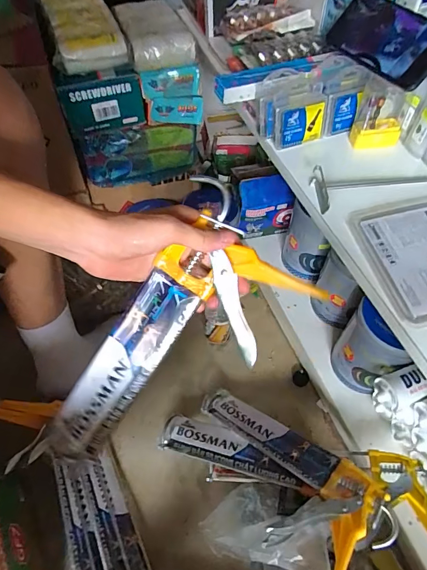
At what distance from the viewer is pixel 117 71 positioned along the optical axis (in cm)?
55.9

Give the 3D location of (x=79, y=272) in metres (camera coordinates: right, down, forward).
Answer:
(-0.246, -0.022, 0.699)

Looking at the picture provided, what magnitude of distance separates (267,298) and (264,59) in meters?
0.437

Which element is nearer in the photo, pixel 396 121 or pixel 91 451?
pixel 91 451

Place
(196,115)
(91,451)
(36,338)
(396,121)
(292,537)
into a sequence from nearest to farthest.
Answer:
1. (91,451)
2. (292,537)
3. (396,121)
4. (36,338)
5. (196,115)

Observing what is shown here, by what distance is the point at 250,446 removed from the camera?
55.9cm

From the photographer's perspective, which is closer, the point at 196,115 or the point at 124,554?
the point at 124,554

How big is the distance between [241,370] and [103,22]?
613 millimetres

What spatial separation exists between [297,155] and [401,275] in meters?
0.234

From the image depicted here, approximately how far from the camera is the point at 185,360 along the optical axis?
0.732 meters

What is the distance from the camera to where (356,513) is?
435 mm

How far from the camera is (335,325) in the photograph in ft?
2.260

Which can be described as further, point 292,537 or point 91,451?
point 292,537

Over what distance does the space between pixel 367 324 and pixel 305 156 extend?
256 mm

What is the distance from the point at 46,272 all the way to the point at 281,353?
1.466ft

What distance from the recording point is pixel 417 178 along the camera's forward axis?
47.3 centimetres

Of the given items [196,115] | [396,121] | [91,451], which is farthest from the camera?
[196,115]

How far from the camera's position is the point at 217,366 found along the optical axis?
0.701 metres

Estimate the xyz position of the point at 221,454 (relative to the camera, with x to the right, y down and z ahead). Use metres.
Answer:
(0.013, 0.263, 0.563)

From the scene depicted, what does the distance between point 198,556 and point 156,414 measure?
225mm

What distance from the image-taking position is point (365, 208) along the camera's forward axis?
0.455 metres

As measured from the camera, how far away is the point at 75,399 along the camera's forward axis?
40.7 cm

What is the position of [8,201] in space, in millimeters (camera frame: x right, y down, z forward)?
(-165, -67, 310)
